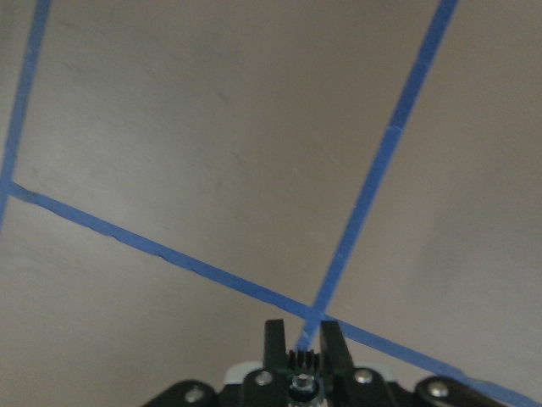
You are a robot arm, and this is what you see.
Q: Which is further off, the spot at (282, 395) or the spot at (90, 258)?
A: the spot at (90, 258)
Q: camera to the spot at (520, 337) distance pls
A: about 26.2 cm
Q: need distance the spot at (301, 232) to the spot at (282, 395)
A: about 16.2 cm
Q: How far off is the spot at (433, 358) from whoever took this picture?
A: about 27.1 cm
Q: Estimate the camera's range to the spot at (295, 319).
A: about 27.6 cm
Q: What depth would a depth sensor at the camera report for the spot at (331, 53)?
A: about 24.3 cm
